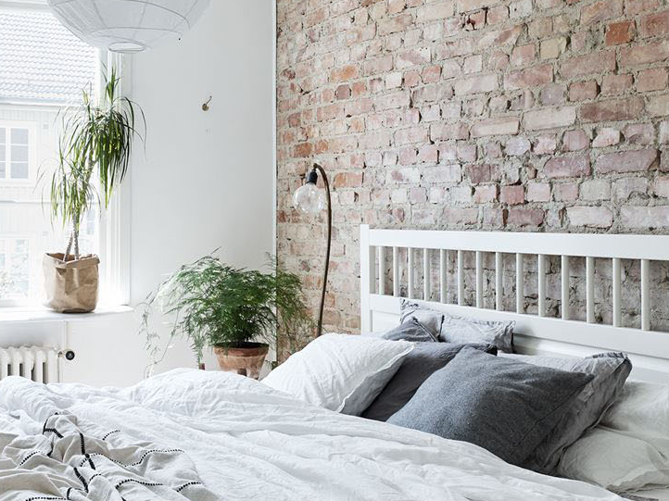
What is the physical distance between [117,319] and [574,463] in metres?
2.81

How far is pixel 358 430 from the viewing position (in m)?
2.85

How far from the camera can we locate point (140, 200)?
5016mm

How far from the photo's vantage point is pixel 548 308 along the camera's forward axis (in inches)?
133

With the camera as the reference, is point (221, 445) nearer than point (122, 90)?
Yes

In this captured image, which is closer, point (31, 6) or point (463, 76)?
point (463, 76)

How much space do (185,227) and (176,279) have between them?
40cm

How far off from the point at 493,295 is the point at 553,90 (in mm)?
737

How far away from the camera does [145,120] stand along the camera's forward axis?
503 centimetres

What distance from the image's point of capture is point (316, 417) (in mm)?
3048

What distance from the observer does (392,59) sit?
4.32 meters

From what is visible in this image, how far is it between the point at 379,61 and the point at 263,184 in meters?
1.16

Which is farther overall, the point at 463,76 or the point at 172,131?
the point at 172,131

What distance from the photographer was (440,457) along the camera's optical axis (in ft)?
8.24

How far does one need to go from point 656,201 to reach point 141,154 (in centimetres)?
276

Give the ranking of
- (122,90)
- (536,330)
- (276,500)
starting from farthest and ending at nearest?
(122,90), (536,330), (276,500)

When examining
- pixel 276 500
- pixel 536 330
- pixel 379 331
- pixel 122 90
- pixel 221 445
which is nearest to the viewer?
pixel 276 500

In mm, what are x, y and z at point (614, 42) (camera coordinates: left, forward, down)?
(-826, 3178, -612)

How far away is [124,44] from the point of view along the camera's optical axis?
109 inches

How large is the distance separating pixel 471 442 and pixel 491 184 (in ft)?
4.15

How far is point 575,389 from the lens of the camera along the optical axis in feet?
9.09

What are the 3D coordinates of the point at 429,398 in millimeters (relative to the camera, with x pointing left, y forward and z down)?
(-275, 2960, 433)

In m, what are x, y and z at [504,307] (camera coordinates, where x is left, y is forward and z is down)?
(-0.58, 3.58, 0.20)
